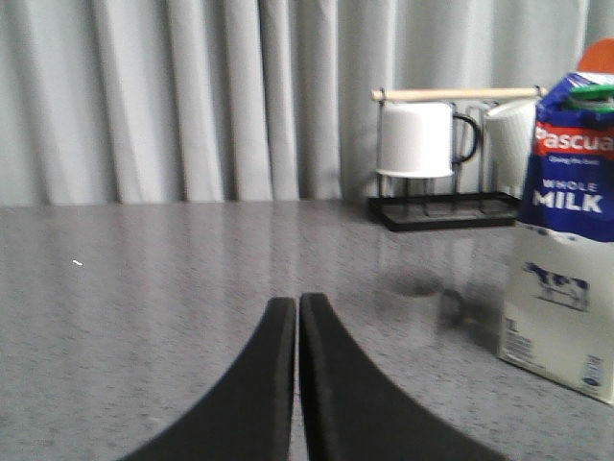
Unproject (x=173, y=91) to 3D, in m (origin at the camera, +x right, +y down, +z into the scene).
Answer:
(-0.212, -0.185, 0.743)

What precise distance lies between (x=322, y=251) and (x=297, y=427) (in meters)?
0.284

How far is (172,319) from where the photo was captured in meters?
0.411

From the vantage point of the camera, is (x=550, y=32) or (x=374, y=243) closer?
(x=374, y=243)

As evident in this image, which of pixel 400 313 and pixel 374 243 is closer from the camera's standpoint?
pixel 400 313

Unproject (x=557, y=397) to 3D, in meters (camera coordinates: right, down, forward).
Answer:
(0.164, 0.123, 0.310)

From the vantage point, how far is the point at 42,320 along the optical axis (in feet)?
1.354

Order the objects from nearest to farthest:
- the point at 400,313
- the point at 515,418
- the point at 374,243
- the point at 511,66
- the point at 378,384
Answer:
the point at 378,384
the point at 515,418
the point at 400,313
the point at 374,243
the point at 511,66

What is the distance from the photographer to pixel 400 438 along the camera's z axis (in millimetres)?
62

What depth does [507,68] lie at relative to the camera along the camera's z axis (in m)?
0.750

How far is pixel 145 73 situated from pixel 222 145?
0.514 ft

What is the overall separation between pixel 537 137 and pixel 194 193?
580 millimetres

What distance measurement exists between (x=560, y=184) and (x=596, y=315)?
3.32 inches

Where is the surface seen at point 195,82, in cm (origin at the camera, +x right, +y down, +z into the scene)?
(-17.0, -19.2, 71.3)

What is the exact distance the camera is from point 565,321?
0.309 metres

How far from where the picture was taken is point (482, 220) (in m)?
0.640

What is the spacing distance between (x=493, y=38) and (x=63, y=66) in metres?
0.659

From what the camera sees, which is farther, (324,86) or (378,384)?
(324,86)

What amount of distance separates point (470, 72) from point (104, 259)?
583mm

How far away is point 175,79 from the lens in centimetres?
73.0

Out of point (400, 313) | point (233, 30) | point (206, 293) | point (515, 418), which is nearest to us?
point (515, 418)

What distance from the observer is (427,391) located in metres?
0.317

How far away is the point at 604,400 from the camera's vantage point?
303 millimetres
